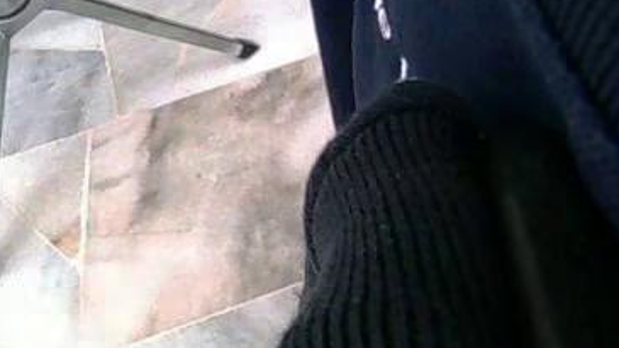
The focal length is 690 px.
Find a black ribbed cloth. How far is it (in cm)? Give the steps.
Position in the image: (380, 204)
Edges: (297, 319), (515, 303)
Apparent span = √((515 - 297)² + (319 - 303)²) = 219 px
Physical span ≈ 2.0 cm
Distance = focal length × physical span / apparent span = 690 × 2.0 / 219 = 6.3 cm
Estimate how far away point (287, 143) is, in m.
0.87
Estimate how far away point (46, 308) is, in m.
0.79
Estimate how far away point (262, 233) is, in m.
0.81
